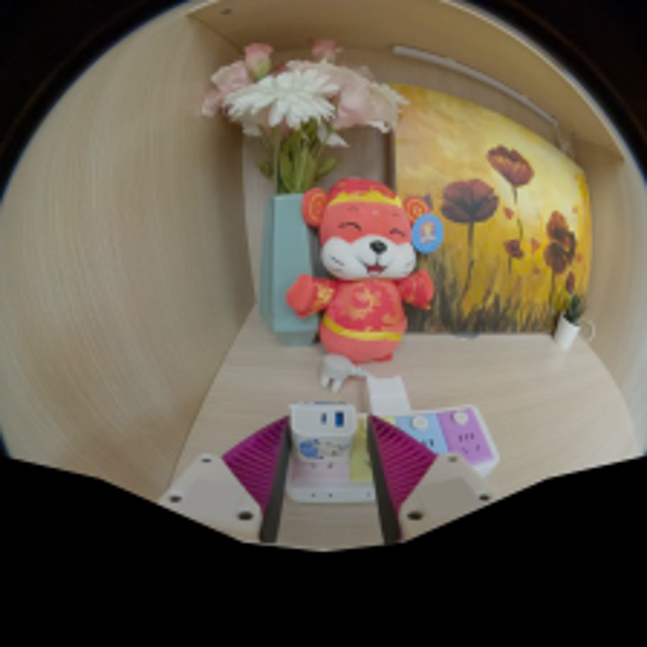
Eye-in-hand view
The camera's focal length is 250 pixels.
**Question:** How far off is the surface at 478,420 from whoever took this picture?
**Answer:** 19.4 cm.

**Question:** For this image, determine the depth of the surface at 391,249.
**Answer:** 24.6 cm.

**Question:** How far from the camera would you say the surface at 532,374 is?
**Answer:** 27.7 cm.

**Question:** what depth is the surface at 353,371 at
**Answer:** 27.1 cm.

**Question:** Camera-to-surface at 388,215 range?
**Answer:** 25.2 cm.

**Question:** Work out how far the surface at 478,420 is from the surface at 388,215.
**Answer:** 23.0 cm.

